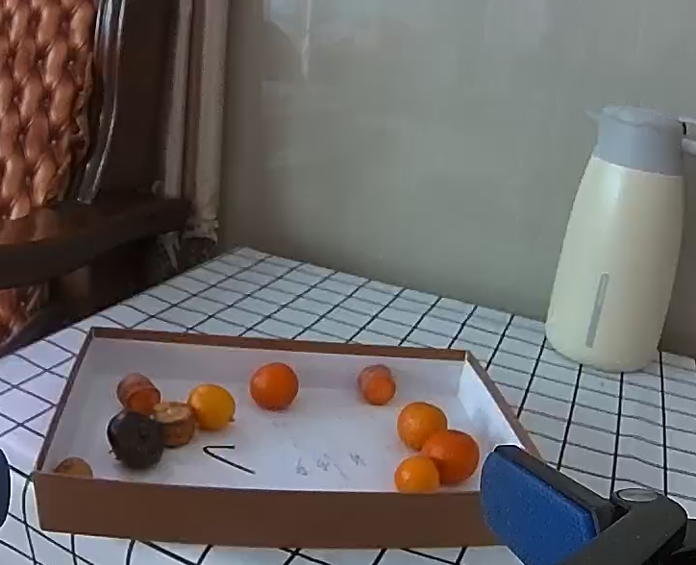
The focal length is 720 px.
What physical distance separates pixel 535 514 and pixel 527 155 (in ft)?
2.575

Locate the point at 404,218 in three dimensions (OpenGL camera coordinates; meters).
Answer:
(0.074, 0.083, -0.933)

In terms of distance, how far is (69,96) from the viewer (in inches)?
32.83

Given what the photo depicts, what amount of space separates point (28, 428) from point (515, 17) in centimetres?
69.9

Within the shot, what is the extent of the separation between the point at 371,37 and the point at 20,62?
0.470m

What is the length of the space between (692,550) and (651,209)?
2.176ft

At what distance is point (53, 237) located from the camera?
0.707 meters

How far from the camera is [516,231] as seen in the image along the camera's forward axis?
0.882 m

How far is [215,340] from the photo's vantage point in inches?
23.45

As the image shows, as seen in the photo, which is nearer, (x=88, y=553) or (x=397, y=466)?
(x=88, y=553)

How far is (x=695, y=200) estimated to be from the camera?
788 millimetres

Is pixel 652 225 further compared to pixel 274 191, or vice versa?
pixel 274 191

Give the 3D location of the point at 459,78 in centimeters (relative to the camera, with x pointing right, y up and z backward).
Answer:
(14.3, 25.1, -86.2)

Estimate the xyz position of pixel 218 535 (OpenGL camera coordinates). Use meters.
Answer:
(-0.076, -0.155, -0.415)

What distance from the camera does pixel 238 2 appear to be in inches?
36.94

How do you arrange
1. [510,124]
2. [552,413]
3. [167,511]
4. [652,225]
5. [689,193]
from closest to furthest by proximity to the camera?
1. [167,511]
2. [552,413]
3. [652,225]
4. [689,193]
5. [510,124]

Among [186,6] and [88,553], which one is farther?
[186,6]

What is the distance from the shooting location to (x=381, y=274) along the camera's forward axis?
96.3 centimetres

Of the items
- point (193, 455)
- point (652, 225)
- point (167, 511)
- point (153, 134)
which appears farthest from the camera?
point (153, 134)

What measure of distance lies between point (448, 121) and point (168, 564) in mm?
649

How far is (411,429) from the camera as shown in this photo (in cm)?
53.8

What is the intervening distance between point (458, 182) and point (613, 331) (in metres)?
0.286

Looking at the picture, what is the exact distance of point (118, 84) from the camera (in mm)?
836
